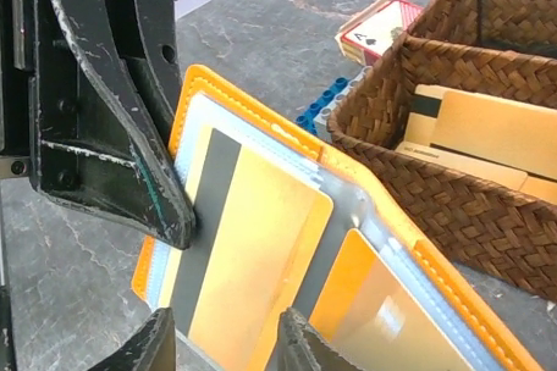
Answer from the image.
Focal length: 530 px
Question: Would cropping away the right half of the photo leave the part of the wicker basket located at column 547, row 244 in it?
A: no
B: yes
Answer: A

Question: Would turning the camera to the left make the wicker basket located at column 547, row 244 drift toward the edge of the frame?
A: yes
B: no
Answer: A

